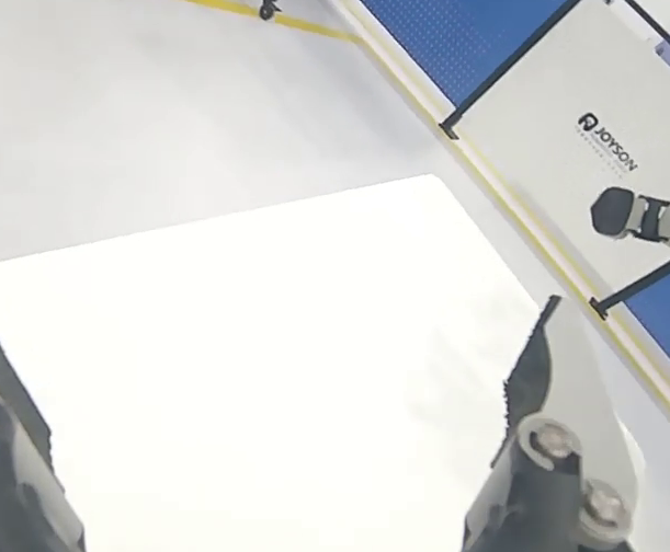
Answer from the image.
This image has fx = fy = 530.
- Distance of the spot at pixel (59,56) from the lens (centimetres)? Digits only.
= 145.8
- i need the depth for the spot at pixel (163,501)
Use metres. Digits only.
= 0.309
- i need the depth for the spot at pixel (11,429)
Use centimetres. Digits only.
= 7.6
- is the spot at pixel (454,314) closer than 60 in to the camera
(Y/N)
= Y
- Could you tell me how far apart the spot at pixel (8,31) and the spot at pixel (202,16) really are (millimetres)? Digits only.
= 1010
